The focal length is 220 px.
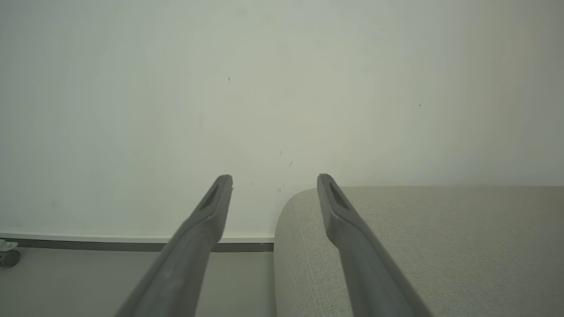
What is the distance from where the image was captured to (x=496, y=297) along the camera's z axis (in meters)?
0.237

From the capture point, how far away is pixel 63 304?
0.566 meters

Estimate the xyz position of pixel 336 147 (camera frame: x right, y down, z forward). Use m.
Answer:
(0.173, -0.089, 0.665)

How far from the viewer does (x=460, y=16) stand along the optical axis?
0.541 metres

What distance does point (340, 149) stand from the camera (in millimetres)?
667

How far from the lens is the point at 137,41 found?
1.753ft

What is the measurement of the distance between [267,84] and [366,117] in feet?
1.004

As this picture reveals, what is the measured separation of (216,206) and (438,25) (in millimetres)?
772

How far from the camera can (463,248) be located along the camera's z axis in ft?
1.047

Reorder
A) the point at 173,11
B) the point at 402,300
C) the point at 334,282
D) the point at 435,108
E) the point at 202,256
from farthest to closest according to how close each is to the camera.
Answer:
1. the point at 435,108
2. the point at 173,11
3. the point at 334,282
4. the point at 202,256
5. the point at 402,300

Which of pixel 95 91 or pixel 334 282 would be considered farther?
pixel 95 91

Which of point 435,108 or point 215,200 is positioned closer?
point 215,200

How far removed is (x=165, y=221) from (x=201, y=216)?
0.753 metres

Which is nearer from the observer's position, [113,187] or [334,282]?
[334,282]

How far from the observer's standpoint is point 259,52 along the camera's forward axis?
0.559 m

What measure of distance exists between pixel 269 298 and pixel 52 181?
78.8cm

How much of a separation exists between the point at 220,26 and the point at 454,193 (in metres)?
0.705

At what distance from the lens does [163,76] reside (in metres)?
0.568

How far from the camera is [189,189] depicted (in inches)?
27.20

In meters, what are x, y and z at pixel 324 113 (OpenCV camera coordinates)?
(0.125, -0.183, 0.626)

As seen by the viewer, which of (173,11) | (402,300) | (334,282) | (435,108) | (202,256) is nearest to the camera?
(402,300)

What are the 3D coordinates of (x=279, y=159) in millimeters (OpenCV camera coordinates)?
(-7, -51, 670)

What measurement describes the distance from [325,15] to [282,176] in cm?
45.6
